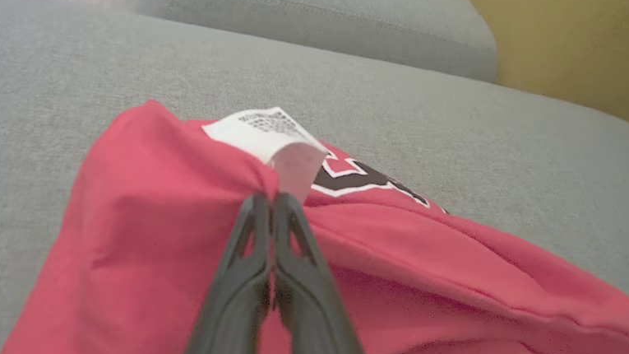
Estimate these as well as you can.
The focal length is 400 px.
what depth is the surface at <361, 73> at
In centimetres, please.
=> 36.7
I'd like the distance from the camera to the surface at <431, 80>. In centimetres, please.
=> 41.0
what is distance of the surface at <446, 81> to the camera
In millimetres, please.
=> 420
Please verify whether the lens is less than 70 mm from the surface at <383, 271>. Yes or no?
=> No
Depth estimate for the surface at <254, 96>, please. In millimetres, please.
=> 277
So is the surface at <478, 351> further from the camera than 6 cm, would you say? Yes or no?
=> Yes
